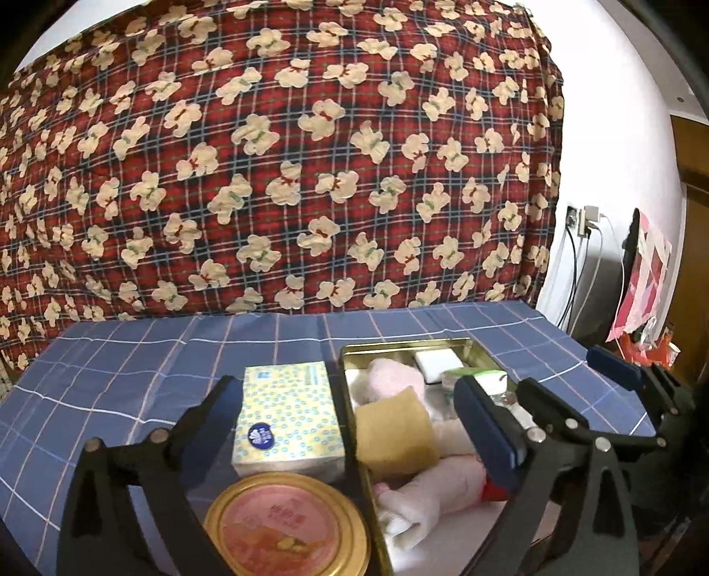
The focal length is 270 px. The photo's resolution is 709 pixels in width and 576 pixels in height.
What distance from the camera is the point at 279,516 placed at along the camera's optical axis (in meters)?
0.135

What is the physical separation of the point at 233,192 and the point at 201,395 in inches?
12.26

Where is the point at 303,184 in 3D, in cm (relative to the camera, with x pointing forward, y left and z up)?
(41.7, 7.2, 19.7)

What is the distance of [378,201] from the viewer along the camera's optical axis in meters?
0.464

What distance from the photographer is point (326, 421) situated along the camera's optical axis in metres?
0.220

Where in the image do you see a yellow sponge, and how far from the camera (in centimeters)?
[395,434], 18.6 centimeters

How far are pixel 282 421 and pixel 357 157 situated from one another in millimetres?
416

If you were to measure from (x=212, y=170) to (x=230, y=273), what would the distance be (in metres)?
0.185

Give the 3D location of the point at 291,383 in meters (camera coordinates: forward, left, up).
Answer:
(0.261, 0.056, -0.081)

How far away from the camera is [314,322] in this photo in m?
0.496

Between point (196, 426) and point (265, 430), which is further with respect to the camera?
point (265, 430)

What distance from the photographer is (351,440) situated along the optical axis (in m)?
0.221

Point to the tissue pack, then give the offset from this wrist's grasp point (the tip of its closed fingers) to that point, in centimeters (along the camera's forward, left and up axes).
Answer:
(288, 417), offset (8.9, 5.1, -6.5)

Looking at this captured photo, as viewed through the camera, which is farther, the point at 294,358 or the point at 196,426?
the point at 294,358

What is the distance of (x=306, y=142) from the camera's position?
15.05 inches

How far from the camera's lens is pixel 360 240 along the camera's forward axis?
0.496m

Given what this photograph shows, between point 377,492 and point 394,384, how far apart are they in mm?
143

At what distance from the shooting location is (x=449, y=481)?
162 mm

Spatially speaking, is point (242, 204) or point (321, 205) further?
point (321, 205)
